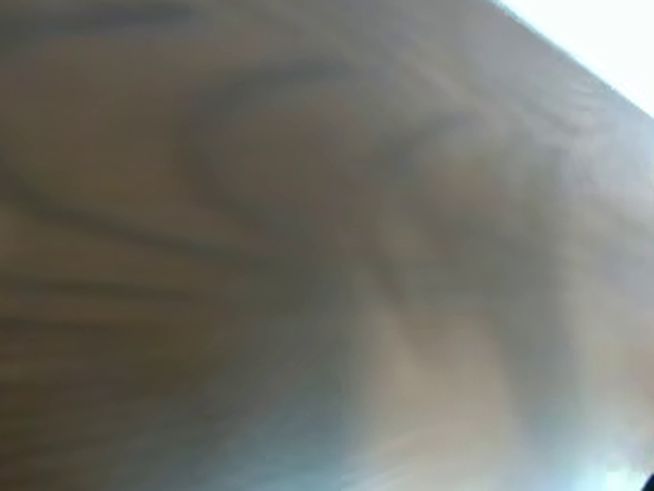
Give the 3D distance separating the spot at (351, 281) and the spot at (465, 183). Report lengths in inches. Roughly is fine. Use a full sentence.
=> Measured in 3D, the distance from the spot at (351, 281) to the spot at (465, 183) is 5 inches.
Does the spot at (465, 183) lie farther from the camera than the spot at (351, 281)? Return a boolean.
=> true
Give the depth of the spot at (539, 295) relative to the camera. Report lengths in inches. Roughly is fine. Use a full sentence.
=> From the look of it, the spot at (539, 295) is 21 inches from the camera.
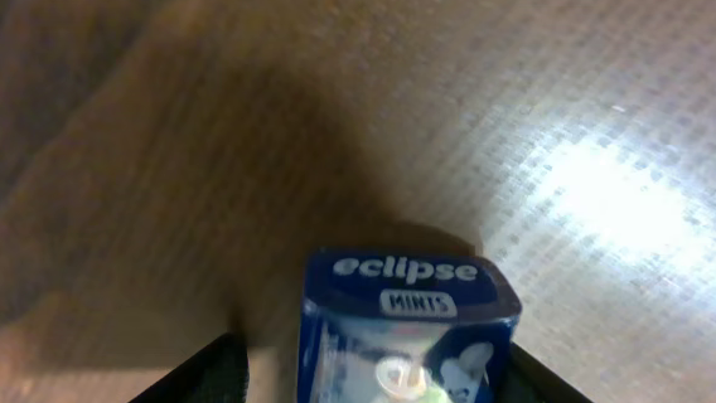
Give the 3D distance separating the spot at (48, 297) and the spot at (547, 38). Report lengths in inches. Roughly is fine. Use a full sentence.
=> Measured in 3D, the distance from the spot at (48, 297) to the spot at (547, 38) is 5 inches.
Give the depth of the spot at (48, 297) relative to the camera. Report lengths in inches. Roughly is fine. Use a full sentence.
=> From the look of it, the spot at (48, 297) is 4 inches from the camera.
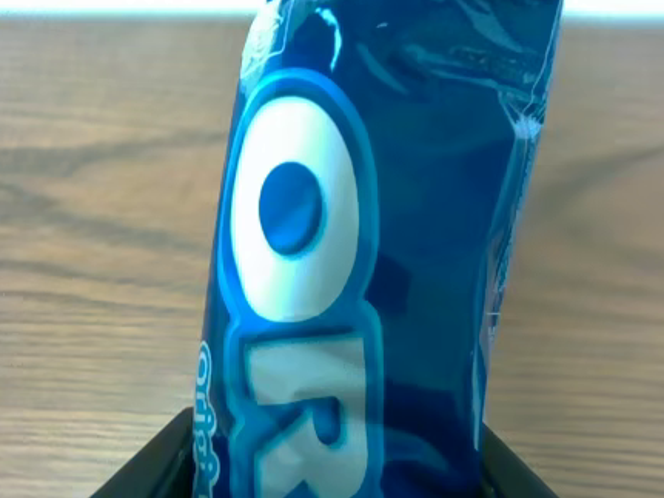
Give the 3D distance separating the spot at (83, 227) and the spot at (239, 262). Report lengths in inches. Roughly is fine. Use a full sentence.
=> Measured in 3D, the distance from the spot at (83, 227) to the spot at (239, 262) is 9 inches.
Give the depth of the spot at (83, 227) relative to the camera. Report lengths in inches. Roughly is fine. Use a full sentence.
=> From the look of it, the spot at (83, 227) is 10 inches from the camera.
